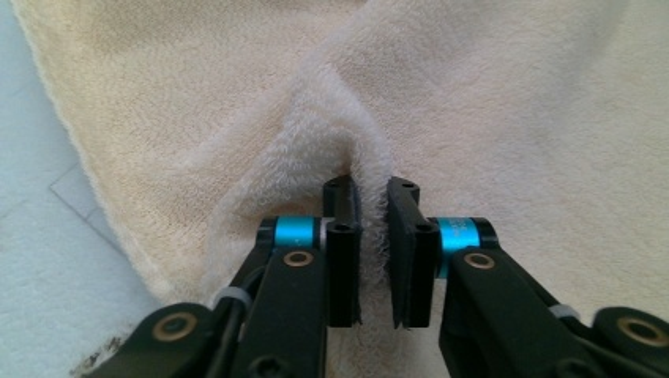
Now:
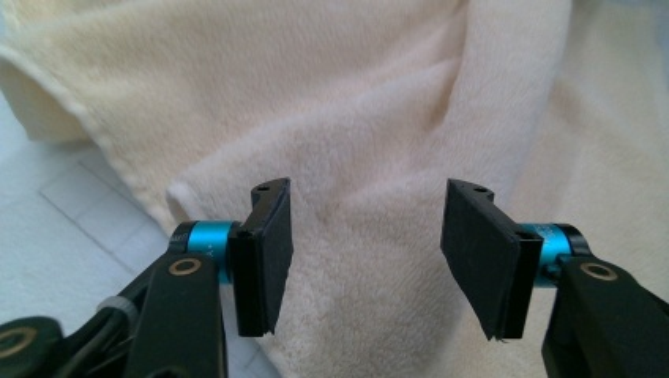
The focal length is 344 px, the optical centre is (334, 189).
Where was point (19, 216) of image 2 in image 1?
[30, 215]
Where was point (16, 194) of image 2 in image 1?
[26, 191]
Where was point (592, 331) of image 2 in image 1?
on the gripper
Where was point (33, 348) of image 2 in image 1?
on the gripper
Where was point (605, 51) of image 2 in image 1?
out of view
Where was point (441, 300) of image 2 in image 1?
hidden
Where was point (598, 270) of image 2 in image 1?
on the gripper
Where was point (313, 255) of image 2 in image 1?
hidden
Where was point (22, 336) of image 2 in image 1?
on the gripper
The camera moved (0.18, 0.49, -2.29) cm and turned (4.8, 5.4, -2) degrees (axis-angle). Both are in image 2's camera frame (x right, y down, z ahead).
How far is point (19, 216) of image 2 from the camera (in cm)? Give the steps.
In image 1: (30, 215)
Lens distortion: small
With the camera's turn undone = (30, 215) rotated by (-4.8, -5.4, 2) degrees = (-38, 236)
Shift in x = -38 − 19 = -57 px
Pixels from centre = -38 − 334 = -372 px
Depth = (focal length × move right − pixels from centre × move ahead) ÷ shift = (344 × 0.18 − (-372) × (-2.29)) ÷ (-57) = (61.92 − 851.88) ÷ (-57) = -789.96 ÷ (-57) = 13.9 cm
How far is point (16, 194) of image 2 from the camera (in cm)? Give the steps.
In image 1: (26, 191)
Lens distortion: small
With the camera's turn undone = (26, 191) rotated by (-4.8, -5.4, 2) degrees = (-39, 209)
Shift in x = -39 − 16 = -55 px
Pixels from centre = -39 − 334 = -373 px
Depth = (focal length × move right − pixels from centre × move ahead) ÷ shift = (344 × 0.18 − (-373) × (-2.29)) ÷ (-55) = (61.92 − 854.17) ÷ (-55) = -792.25 ÷ (-55) = 14.4 cm
